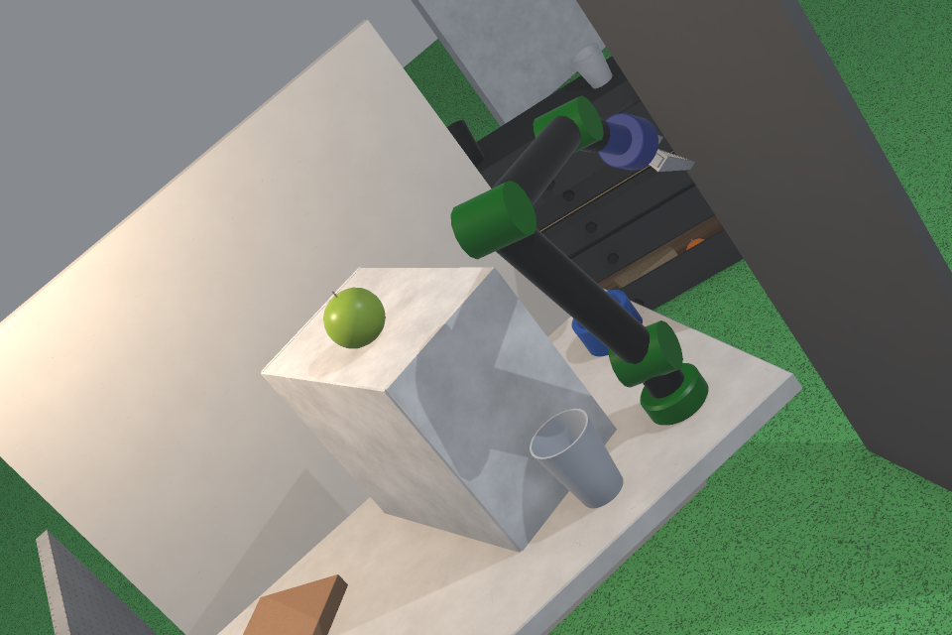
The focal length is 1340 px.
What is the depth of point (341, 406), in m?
1.74
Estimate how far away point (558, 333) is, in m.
2.09
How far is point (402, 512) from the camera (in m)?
1.93
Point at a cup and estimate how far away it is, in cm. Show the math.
Location: (579, 460)
Opposite edges: (546, 421), (618, 492)
Size in the image = √((618 - 546)² + (492 - 421)²) = 101 px
True size ≈ 12.7 cm
Depth = focal length × true size / size in the image = 1340 × 12.7 / 101 = 168.5 cm
